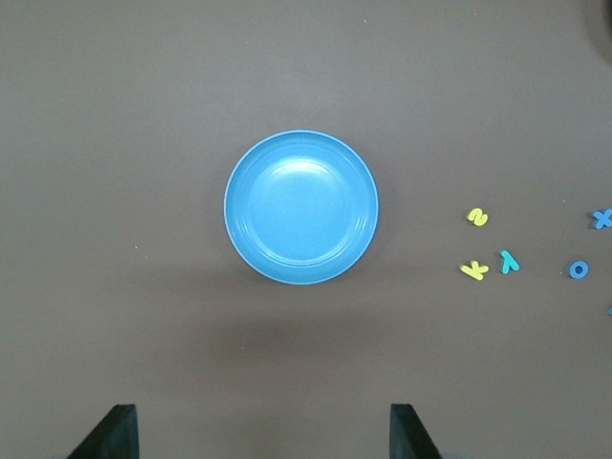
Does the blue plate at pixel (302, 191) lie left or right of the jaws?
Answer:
Hmm, right.
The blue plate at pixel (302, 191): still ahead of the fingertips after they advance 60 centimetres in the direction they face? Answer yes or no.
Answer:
no
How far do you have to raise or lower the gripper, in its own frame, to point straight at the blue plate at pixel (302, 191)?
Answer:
Move 10.6 centimetres up.
